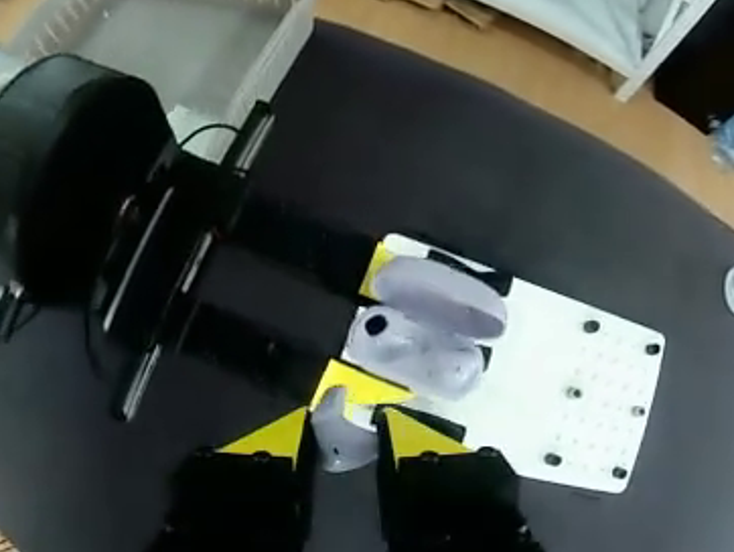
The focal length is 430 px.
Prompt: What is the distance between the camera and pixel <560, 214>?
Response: Pixel <560, 214> lies at roughly 374 mm from the camera.

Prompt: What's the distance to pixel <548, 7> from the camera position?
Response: The distance between the lens and pixel <548, 7> is 1186 mm.

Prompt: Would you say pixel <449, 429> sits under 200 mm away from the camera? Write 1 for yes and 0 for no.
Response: 0

